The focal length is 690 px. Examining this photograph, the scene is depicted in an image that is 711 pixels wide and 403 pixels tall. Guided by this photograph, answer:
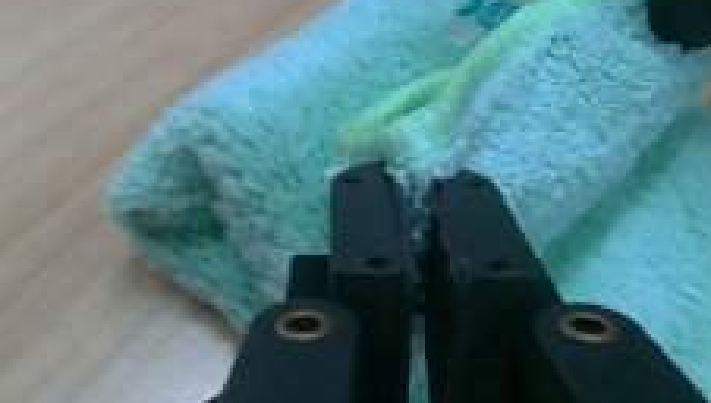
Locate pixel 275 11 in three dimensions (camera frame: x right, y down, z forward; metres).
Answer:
(-0.024, -0.057, 0.207)

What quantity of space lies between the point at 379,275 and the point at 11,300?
0.324 ft

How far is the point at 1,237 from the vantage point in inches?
5.99

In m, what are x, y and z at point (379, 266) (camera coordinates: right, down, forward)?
(0.003, 0.008, 0.084)

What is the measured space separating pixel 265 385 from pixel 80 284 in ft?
0.32

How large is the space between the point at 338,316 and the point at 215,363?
2.83 inches

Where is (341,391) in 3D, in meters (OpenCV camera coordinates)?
(-0.001, 0.018, 0.063)

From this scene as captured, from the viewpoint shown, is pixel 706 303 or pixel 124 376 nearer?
pixel 124 376

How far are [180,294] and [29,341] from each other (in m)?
0.03

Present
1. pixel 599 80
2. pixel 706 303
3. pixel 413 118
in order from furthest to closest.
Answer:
pixel 706 303 → pixel 599 80 → pixel 413 118

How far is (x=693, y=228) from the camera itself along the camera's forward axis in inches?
6.59

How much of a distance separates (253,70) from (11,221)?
6.6 centimetres

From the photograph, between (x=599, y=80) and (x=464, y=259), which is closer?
(x=464, y=259)

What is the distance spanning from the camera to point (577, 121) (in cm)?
12.0

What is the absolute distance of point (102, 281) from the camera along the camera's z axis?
147 mm

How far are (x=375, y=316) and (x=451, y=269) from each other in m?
0.01

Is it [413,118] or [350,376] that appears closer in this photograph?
[350,376]

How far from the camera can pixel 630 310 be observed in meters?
0.15

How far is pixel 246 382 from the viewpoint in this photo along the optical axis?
0.213 feet

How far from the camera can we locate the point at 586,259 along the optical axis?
0.16 meters

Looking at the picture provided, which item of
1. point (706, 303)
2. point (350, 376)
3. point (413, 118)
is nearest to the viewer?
point (350, 376)

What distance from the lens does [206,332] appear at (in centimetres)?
14.2

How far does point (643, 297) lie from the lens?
0.15 metres
